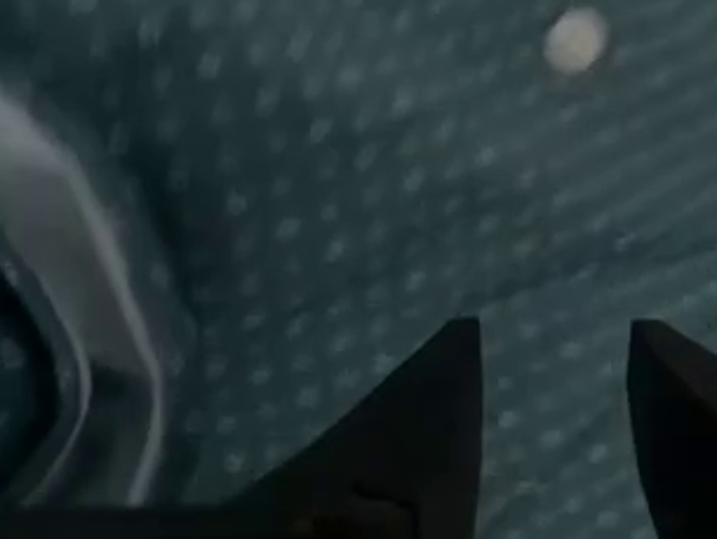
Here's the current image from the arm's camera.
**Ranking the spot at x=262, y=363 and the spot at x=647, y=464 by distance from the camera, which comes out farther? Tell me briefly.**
That would be the spot at x=262, y=363.

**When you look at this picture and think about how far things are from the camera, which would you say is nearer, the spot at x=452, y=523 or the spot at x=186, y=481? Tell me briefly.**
Should be the spot at x=452, y=523.

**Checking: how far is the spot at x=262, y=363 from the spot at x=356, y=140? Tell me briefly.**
Roughly 52 mm.

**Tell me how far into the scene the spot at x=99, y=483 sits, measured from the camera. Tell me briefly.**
That's 156 mm.

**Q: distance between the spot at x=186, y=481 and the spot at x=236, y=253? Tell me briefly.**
Best guess: 46 mm.

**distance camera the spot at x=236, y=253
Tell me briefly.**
Roughly 162 mm.

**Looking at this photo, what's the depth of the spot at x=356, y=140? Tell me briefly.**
Roughly 173 mm.

